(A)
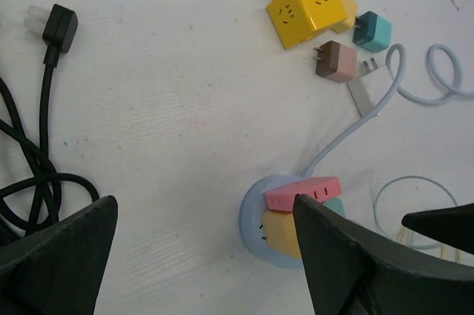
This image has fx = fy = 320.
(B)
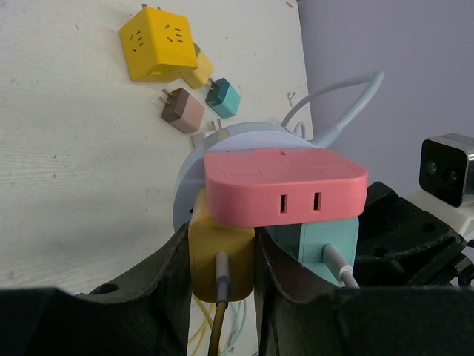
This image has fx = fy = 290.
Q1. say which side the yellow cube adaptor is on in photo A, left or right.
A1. right

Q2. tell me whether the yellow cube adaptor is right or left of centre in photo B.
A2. left

